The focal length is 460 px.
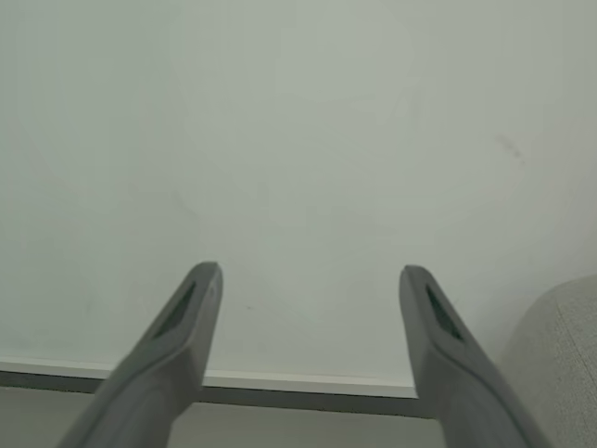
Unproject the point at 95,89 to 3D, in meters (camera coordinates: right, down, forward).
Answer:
(-0.267, -0.175, 0.603)

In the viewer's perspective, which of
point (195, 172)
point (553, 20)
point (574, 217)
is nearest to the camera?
point (553, 20)

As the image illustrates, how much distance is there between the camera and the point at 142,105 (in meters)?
0.599

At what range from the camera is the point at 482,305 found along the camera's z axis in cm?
61.2

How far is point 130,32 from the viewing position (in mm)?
565

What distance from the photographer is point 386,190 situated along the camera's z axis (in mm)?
575

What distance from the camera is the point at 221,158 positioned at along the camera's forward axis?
0.604m

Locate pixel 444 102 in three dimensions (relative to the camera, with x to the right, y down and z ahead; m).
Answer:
(0.166, -0.140, 0.520)

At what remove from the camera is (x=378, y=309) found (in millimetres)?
648

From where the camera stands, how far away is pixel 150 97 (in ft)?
1.944

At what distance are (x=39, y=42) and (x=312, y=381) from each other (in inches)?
24.20

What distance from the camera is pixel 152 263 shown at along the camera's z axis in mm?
697

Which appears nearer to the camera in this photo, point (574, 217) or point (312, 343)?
point (574, 217)

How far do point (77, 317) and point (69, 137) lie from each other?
1.046 ft

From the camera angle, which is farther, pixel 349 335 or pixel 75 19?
pixel 349 335

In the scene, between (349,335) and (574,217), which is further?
(349,335)

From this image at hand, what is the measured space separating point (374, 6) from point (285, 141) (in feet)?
0.599

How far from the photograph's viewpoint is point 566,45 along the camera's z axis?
0.471 meters

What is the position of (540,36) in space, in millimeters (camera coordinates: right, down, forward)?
(255, -198, 474)

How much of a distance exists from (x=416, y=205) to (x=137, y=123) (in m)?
0.381

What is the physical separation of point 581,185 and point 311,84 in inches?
13.49

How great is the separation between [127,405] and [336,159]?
519 mm

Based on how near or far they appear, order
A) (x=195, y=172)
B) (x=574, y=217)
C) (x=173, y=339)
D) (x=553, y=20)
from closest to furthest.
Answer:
(x=173, y=339) → (x=553, y=20) → (x=574, y=217) → (x=195, y=172)
